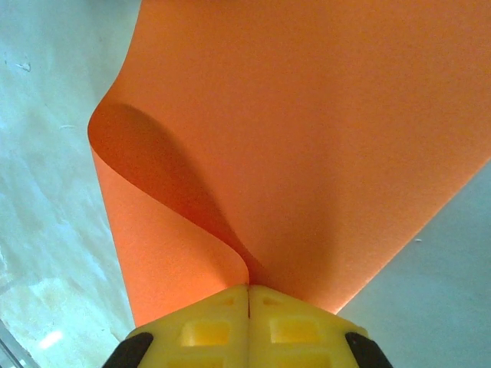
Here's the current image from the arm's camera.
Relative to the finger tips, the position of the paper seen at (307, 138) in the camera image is higher.
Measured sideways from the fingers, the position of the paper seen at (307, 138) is 1.5 centimeters to the right.
